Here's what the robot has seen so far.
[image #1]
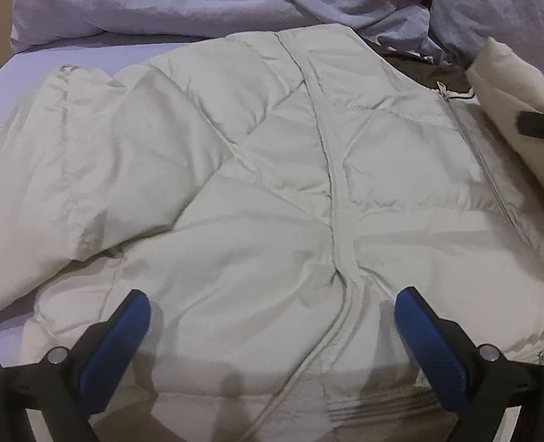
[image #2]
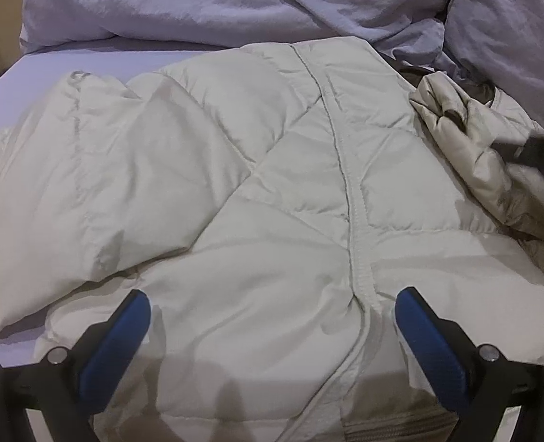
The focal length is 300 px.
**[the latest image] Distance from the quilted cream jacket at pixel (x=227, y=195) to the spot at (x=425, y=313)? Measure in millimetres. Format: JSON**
{"estimate_mm": 109}

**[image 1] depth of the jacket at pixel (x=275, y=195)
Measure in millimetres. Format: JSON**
{"estimate_mm": 156}

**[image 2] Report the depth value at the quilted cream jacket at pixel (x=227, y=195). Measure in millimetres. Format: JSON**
{"estimate_mm": 153}

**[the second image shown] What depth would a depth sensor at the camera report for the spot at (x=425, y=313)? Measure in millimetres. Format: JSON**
{"estimate_mm": 88}

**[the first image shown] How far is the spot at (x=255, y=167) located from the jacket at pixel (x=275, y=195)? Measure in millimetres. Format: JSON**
{"estimate_mm": 22}

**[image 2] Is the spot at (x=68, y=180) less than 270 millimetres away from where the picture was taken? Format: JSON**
{"estimate": true}

